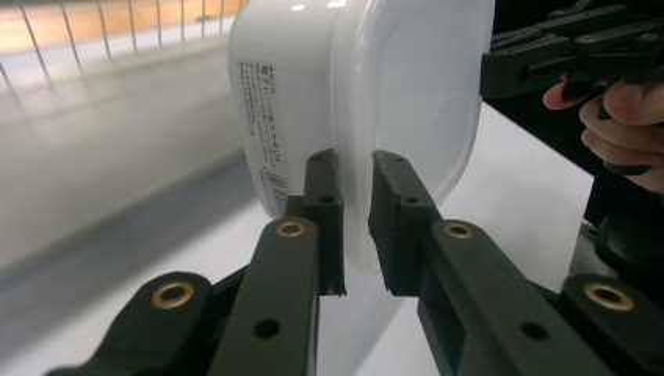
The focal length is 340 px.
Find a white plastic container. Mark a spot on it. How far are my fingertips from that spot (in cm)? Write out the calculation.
Where the fingertips would meet: pixel (362, 194), depth ≈ 11.2 cm
White plastic container: pixel (353, 69), depth ≈ 10.4 cm
Forward = object depth − fingertip depth = 10.4 − 11.2 = -0.8 cm
Right of the fingertips ≈ -0.3 cm
Down from the fingertips ≈ -3.8 cm
Total distance = √(forward² + right² + down²) = √((-0.8)² + (-0.3)² + (-3.8)²) = 3.9 cm
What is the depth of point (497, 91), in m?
0.175
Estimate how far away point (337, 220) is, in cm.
8.5
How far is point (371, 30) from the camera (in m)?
0.103
